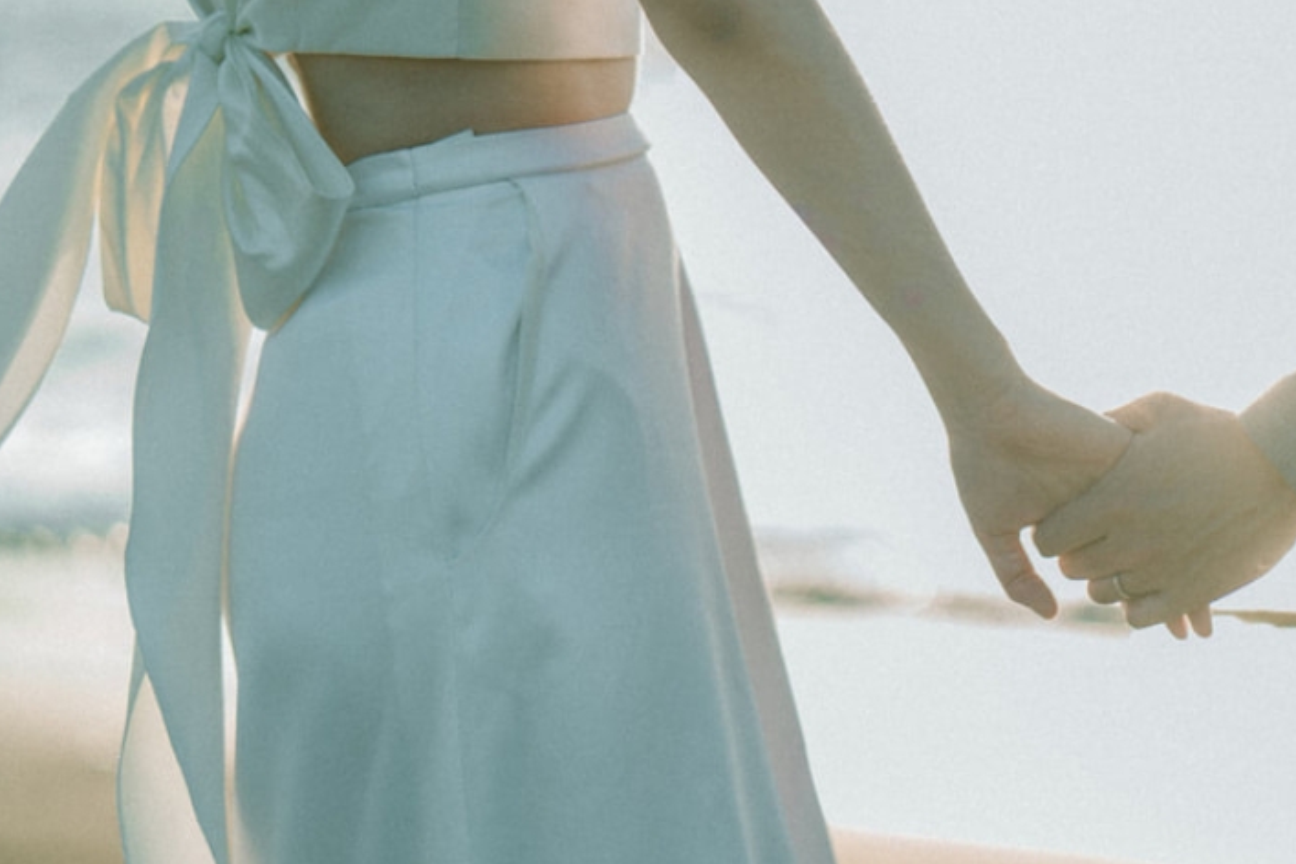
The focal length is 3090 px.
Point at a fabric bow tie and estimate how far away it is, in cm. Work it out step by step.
Pixel: (251, 178)
Opposite edges: (171, 28), (273, 324)
Size in pixels = √((273 − 171)² + (324 − 28)²) = 313 px
True size ≈ 20.3 cm
Distance from the camera = focal length × true size ÷ size in pixels = 3090 × 20.3 ÷ 313 = 200.4 cm
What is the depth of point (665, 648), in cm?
196.1
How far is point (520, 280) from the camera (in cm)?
196.3
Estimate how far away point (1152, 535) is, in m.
2.402
